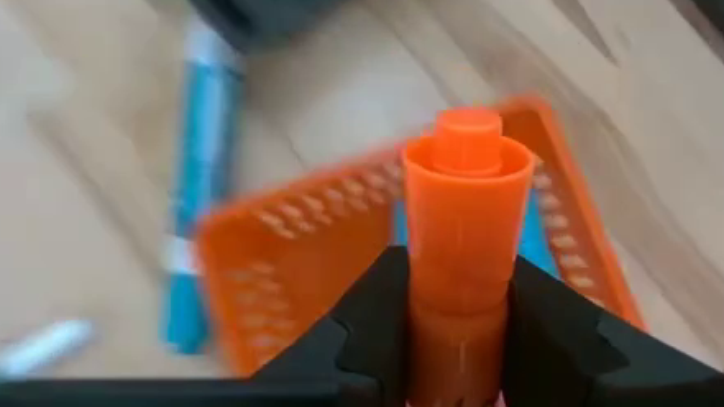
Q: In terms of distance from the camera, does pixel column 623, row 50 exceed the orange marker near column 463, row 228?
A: yes
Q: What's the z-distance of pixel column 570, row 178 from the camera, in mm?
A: about 154 mm
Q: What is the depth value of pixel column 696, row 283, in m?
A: about 0.21 m
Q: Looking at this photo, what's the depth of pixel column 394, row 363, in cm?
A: about 7 cm
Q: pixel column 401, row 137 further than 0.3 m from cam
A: no
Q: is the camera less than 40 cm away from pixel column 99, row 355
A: yes
